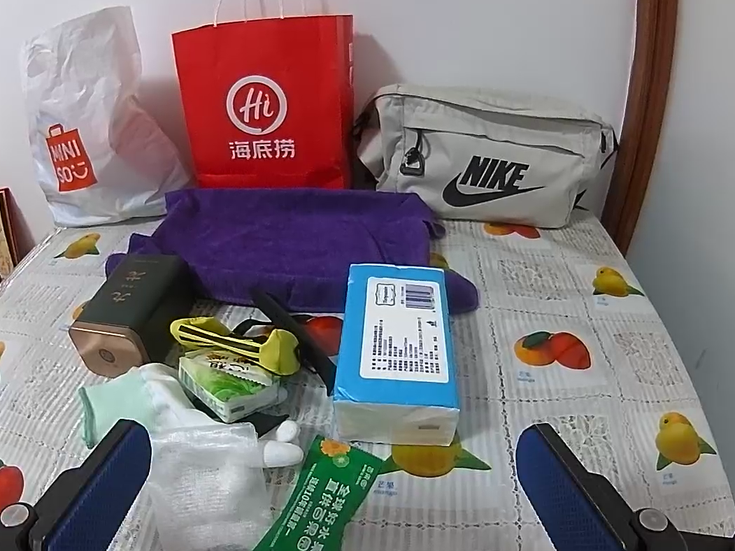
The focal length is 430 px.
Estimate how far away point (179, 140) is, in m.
0.673
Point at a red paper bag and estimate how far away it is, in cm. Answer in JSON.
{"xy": [264, 85], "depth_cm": 50.9}
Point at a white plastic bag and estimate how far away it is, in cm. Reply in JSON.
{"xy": [105, 164], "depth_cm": 51.3}
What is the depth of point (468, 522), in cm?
26.0
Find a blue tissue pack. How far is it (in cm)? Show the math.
Pixel: (396, 375)
Opposite edges: (339, 351), (453, 356)
Size in pixels = √((453 − 339)² + (356 − 351)²) = 114 px
Actual size ≈ 8.5 cm
Depth = focal length × actual size ÷ size in pixels = 430 × 8.5 ÷ 114 = 32.1 cm
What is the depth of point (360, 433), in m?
0.310
